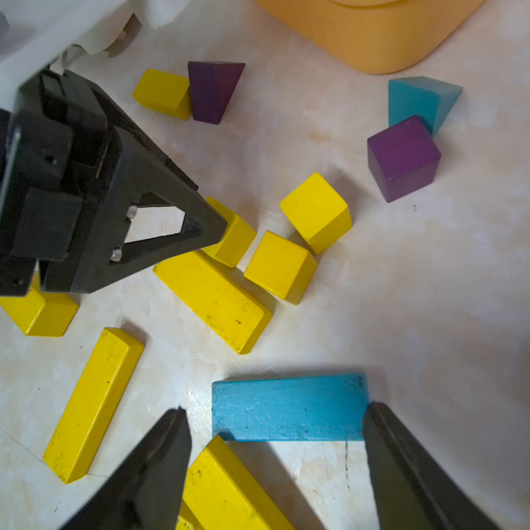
- Suppose a haze effect is added that grows stronger toward the bottom of the picture; which of the purple block near <403, 148> or the yellow block near <88, 414> looks hazier? Answer in JSON.
- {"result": "the yellow block"}
- If you packed items into a bag while scanning the picture left to right, would the purple block near <403, 148> go in after the cube near <314, 206>? Answer in JSON.
- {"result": "yes"}
- A crop window starts centred on the image; to move it farther from the yellow block near <88, 414>, should it slide right or left? Answer in JSON.
- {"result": "right"}
- Which word wrongly describes where the yellow block near <88, 414> is relative to the purple block near <403, 148>, right or left? Answer in JSON.
- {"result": "right"}
